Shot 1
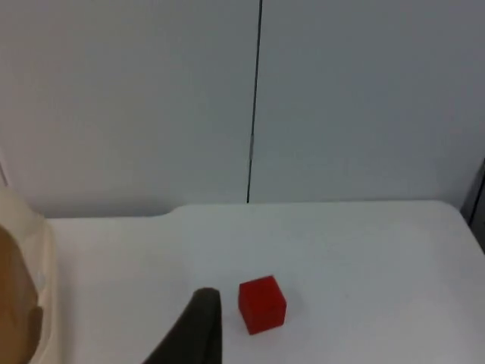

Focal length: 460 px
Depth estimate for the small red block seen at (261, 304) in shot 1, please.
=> Approx. 59.5 cm
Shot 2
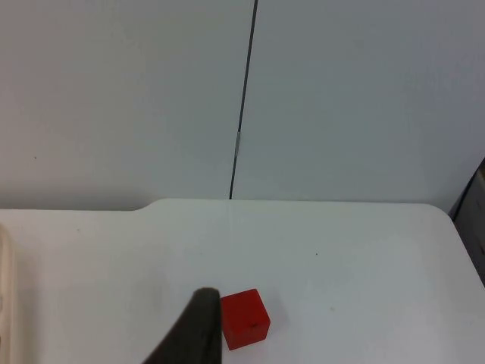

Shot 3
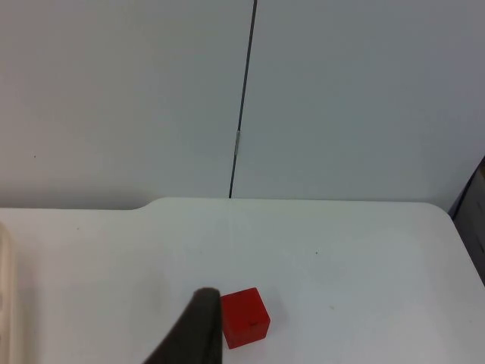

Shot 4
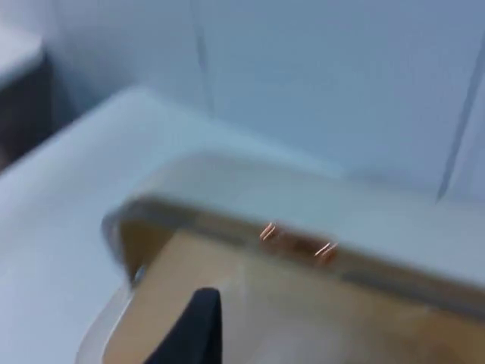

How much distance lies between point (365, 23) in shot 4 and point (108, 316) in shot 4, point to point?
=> Approx. 46.3 cm
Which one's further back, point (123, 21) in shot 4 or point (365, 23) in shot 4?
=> Point (123, 21) in shot 4
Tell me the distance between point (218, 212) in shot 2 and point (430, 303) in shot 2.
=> Approx. 34.4 cm
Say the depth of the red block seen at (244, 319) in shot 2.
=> Approx. 56.0 cm
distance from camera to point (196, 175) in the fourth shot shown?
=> Approx. 78.5 cm
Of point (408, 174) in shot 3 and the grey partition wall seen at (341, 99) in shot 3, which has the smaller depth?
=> The grey partition wall seen at (341, 99) in shot 3
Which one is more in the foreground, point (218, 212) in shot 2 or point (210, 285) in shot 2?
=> Point (210, 285) in shot 2
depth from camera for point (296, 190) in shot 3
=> Approx. 76.8 cm
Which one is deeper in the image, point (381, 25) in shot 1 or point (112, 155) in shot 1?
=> Point (112, 155) in shot 1
